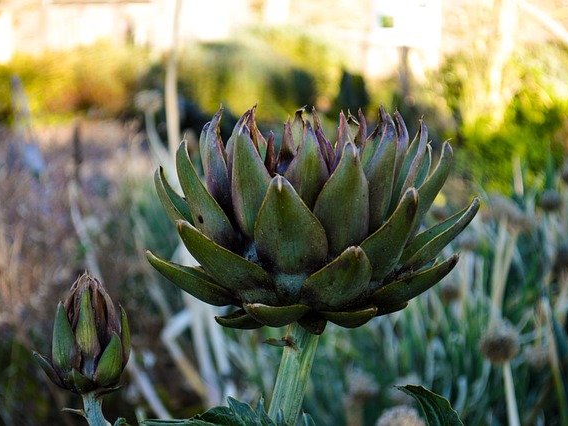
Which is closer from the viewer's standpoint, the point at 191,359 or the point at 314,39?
the point at 191,359

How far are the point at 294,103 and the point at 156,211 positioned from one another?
16.8 ft

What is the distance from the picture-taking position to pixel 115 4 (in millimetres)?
11011

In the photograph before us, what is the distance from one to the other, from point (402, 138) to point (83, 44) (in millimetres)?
9823

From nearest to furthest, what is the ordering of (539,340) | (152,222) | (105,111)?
(539,340) < (152,222) < (105,111)

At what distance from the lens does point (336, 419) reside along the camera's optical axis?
4.44 ft

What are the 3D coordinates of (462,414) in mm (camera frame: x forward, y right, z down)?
(1248, 301, 340)

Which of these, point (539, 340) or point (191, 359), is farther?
point (191, 359)

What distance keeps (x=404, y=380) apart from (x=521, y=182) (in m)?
1.05

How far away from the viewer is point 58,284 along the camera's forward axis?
6.81ft

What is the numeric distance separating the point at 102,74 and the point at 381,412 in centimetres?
775

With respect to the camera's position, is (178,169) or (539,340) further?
(539,340)

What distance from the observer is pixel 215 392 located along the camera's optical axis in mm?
1424

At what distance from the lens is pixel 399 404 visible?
1.13 m

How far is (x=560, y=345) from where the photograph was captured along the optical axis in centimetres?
96

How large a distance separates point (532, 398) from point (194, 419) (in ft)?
3.63

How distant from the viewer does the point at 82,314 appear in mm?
331

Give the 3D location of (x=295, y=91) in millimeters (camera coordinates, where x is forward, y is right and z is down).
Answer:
(8072, 125, -1327)

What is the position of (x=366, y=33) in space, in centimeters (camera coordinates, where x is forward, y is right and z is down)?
(983, 110, -239)

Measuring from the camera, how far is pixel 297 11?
450 inches

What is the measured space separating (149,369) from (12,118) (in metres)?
6.16

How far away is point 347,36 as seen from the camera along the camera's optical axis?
32.2ft

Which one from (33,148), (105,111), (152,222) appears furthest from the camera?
(105,111)
